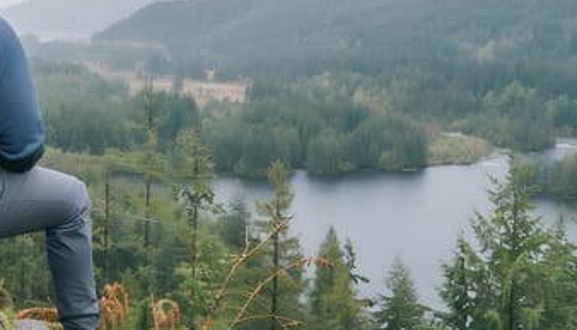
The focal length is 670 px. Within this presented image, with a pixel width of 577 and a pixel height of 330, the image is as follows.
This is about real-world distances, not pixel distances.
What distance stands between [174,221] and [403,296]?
31.7 feet

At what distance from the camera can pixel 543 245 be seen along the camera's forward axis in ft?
64.6

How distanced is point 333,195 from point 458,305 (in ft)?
173

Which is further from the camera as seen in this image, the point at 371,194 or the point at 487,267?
the point at 371,194

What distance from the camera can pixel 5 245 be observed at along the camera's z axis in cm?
2914

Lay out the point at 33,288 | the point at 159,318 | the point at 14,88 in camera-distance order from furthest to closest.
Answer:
the point at 33,288 > the point at 159,318 > the point at 14,88

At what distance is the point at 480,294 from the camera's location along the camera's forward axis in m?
21.0

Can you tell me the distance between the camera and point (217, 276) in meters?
18.8

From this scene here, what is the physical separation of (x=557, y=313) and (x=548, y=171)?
6449 cm

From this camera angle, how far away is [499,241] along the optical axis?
20.4 metres

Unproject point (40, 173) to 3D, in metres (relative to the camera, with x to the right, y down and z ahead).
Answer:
(-0.97, 0.04, 2.54)

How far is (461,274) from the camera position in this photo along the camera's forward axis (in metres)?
21.5

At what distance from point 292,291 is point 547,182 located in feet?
215

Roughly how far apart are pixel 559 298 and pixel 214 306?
2143 centimetres

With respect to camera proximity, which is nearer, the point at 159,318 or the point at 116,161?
the point at 159,318

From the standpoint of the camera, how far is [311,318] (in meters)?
24.7

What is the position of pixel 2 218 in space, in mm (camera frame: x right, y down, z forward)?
(-1081, 204, 2448)

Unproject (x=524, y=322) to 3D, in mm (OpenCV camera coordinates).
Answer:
(6303, 4200, 19462)

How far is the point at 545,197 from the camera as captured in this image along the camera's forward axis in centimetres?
7539

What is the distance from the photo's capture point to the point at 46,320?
3579mm

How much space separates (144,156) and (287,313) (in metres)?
6.57

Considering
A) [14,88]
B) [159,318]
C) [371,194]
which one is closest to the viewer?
[14,88]

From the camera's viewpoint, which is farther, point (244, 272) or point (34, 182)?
point (244, 272)
